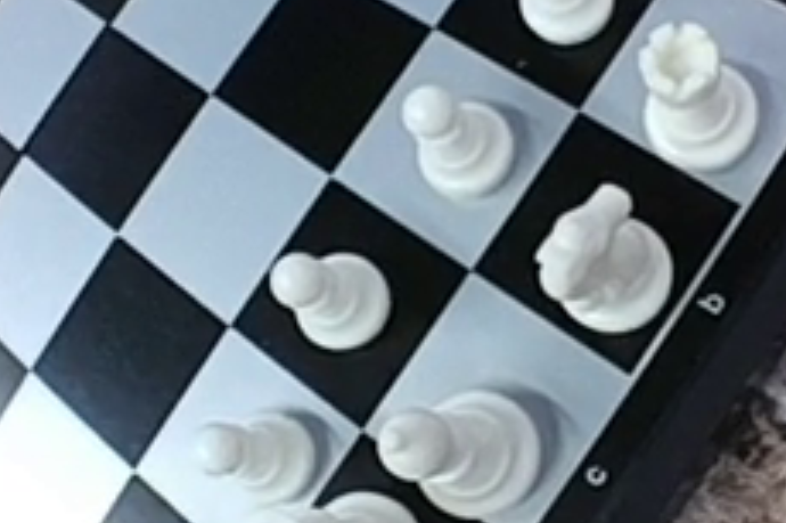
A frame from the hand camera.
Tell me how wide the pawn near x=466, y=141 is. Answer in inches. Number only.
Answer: 0.6
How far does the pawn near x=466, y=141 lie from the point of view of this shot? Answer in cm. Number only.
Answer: 18.7
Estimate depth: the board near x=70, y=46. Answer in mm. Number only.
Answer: 229
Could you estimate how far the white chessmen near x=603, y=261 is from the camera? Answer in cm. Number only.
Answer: 16.0
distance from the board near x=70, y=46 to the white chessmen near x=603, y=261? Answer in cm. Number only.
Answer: 12.9
